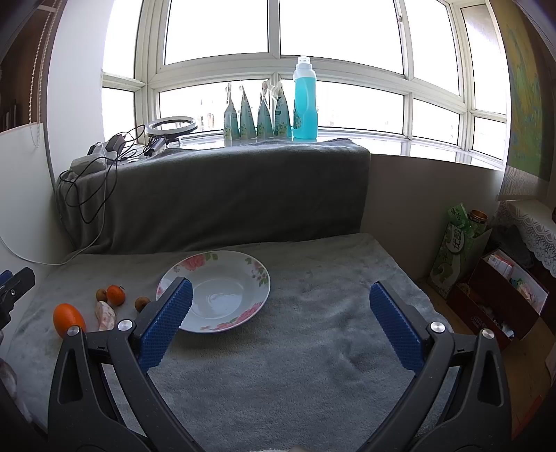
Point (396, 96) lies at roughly 109 cm from the camera.
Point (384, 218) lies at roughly 51 cm from the camera.
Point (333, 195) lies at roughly 45 cm from the camera.
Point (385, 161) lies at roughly 44 cm from the camera.
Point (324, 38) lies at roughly 89 cm from the camera.
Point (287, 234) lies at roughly 48 cm from the camera.
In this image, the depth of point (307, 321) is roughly 27 cm.
